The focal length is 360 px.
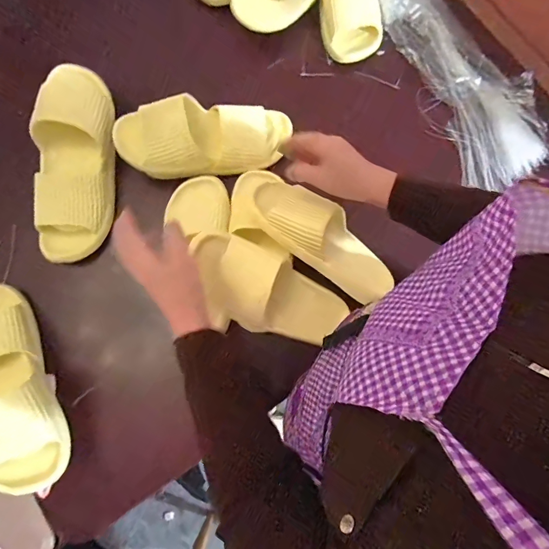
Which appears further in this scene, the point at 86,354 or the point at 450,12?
the point at 450,12

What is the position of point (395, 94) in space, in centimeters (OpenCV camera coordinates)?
(22.3, -33.0, 65.8)

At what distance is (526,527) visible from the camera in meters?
0.125

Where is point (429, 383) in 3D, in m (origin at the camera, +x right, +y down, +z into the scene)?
(0.090, 0.063, 0.208)

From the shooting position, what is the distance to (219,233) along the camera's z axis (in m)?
0.490

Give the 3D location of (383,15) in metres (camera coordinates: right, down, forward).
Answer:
(0.193, -0.459, 0.636)

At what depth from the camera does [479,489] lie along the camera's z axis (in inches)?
5.62

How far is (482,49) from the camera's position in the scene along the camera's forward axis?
591 millimetres

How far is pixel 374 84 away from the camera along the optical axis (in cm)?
65.9

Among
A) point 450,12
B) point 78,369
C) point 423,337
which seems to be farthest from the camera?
point 450,12

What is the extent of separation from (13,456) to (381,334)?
18.71 inches

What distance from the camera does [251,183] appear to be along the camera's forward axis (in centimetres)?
56.9

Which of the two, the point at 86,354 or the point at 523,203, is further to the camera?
the point at 86,354

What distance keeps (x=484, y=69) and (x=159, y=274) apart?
24.55 inches

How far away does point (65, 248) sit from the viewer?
555mm

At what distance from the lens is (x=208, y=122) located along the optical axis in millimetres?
560

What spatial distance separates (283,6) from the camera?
1.940 feet

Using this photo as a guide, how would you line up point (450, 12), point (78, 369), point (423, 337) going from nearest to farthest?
point (423, 337) → point (78, 369) → point (450, 12)

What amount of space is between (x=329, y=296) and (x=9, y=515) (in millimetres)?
557

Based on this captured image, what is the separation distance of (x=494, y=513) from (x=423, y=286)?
18.9cm

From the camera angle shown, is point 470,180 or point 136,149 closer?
point 136,149

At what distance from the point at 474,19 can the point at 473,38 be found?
0.027 m

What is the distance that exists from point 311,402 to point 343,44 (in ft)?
1.960
